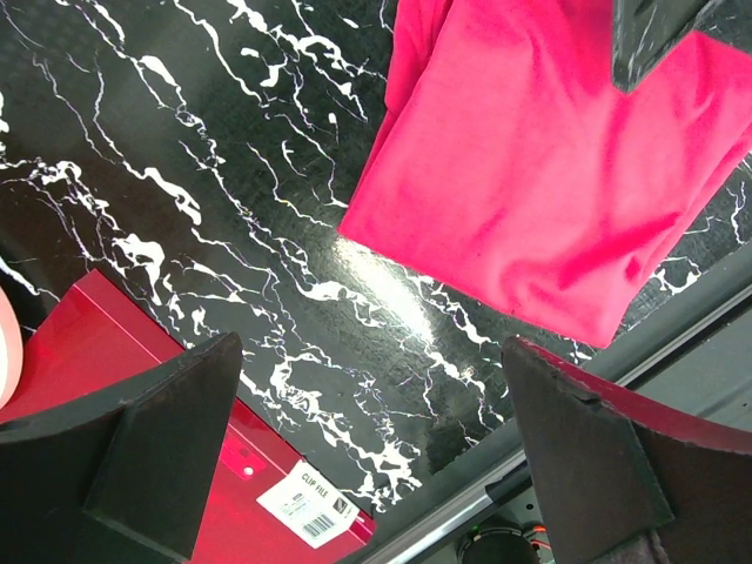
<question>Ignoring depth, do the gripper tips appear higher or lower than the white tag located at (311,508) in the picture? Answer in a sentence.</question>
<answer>The gripper tips are higher in the picture.</answer>
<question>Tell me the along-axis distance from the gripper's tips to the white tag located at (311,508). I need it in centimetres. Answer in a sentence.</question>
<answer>Looking down the gripper's axis, the fingertips are behind the white tag located at (311,508) by 2.4 cm.</answer>
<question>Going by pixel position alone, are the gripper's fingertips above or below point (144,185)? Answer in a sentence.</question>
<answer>In the photo, the gripper's fingertips are below point (144,185).</answer>
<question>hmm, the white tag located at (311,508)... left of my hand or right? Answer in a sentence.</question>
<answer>For alignment with the white tag located at (311,508), the direction of travel is left.</answer>
